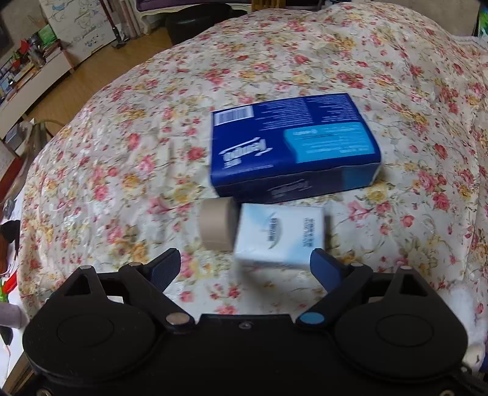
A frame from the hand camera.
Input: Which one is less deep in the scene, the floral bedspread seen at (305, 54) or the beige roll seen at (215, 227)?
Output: the beige roll
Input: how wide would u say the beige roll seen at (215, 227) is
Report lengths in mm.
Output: 33 millimeters
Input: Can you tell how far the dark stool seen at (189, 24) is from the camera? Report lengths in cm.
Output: 85.1 centimeters
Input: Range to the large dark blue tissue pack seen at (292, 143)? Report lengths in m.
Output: 0.185 meters
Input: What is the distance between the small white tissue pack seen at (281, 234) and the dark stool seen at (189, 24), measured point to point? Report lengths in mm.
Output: 1157 millimeters
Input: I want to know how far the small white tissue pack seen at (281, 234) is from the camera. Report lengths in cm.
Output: 17.5 centimeters
